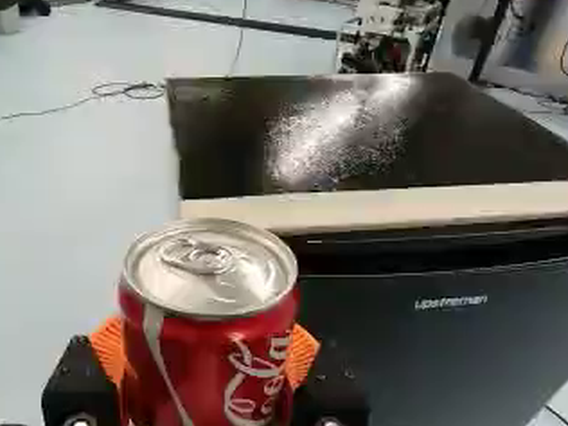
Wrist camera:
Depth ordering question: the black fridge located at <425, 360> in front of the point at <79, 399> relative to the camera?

No.

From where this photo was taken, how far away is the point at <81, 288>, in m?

1.261 m.

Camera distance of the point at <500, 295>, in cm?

42.8 cm.

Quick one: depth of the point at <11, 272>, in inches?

50.2 in.

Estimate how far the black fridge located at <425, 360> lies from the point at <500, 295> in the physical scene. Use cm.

9.9 cm.

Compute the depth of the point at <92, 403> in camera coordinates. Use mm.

123 mm.

